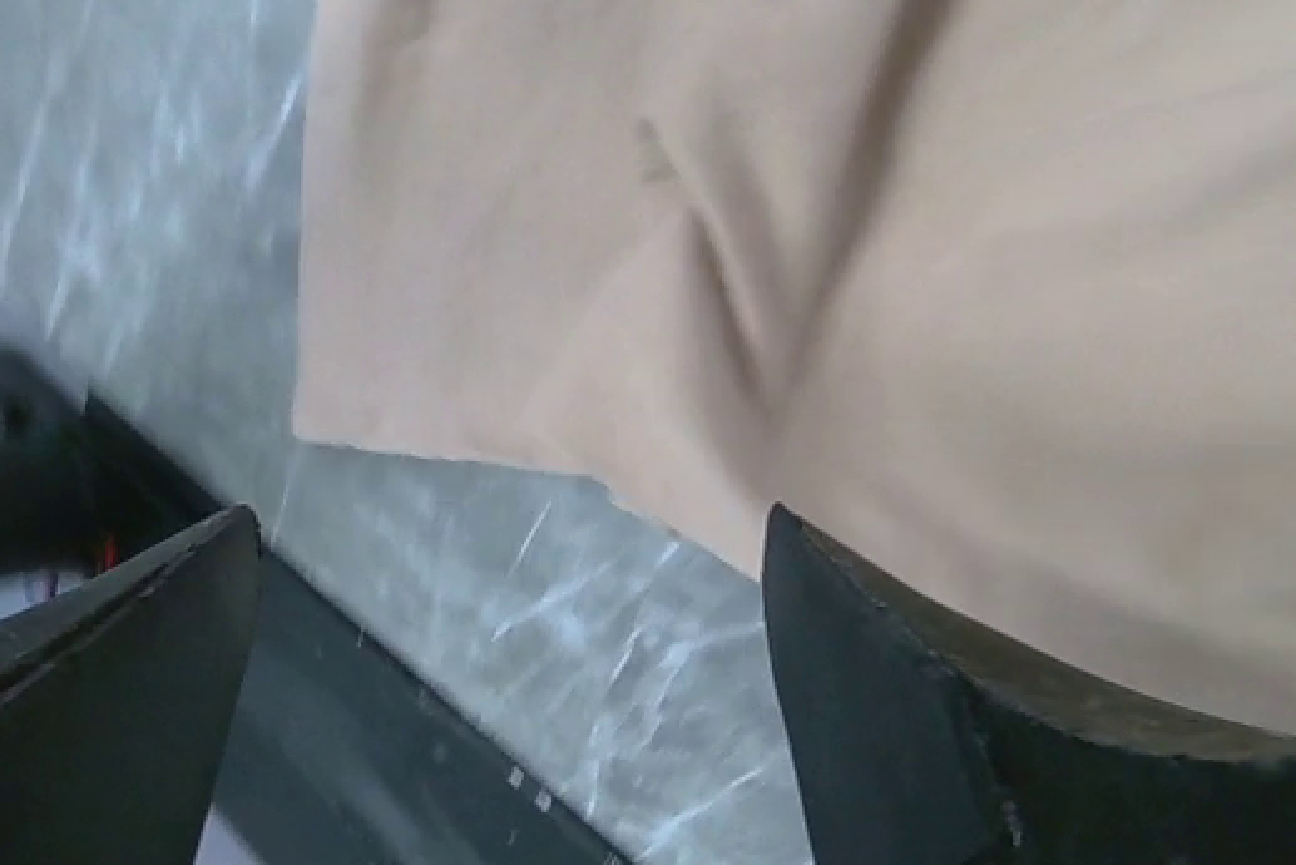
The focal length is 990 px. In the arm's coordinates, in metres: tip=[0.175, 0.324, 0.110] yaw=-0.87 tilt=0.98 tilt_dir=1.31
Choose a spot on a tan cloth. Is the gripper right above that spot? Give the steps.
Tan cloth: at (853, 171)
Where the gripper would land: (806, 457)
Offset right in the image ≈ 0.009 m
Offset up in the image ≈ 0.063 m
Image right, in the arm's axes = (cos(yaw), sin(yaw)) = (cos(-0.87), sin(-0.87)) = (0.645, -0.764)
Image up, in the arm's axes = (-sin(yaw), cos(yaw)) = (0.764, 0.645)
Move = offset right · image right + offset up · image up = 0.009 · (0.645, -0.764) + 0.063 · (0.764, 0.645) = (0.054, 0.034) m
Goal = tip + move = (0.175, 0.324) + (0.054, 0.034) = (0.229, 0.358) m
Length of the move = √(0.054² + 0.034²) = 0.064 m
Lined up (within 0.02 m)? 0.064 ≥ 0.02, so no
